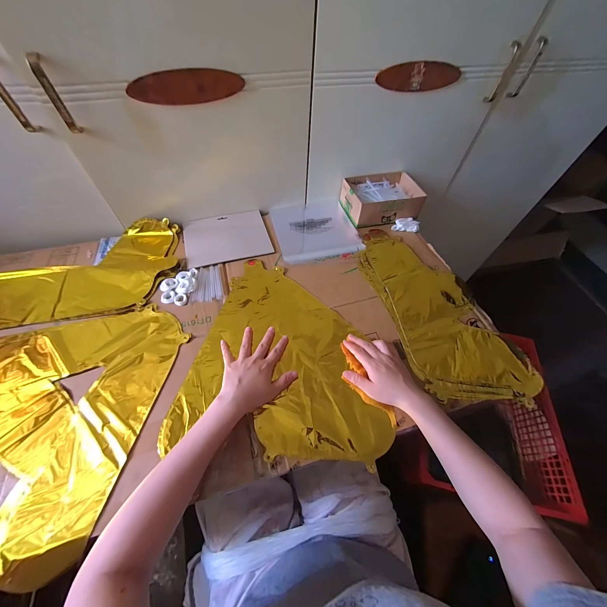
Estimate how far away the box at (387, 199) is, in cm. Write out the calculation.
Edges: (340, 204), (426, 194)
Real size ≈ 23.0 cm
Size in the image = √((426 - 340)² + (204 - 194)²) = 87 px
Focal length ≈ 260 px
Distance = focal length · real size / size in the image = 260 · 23.0 / 87 = 68.7 cm
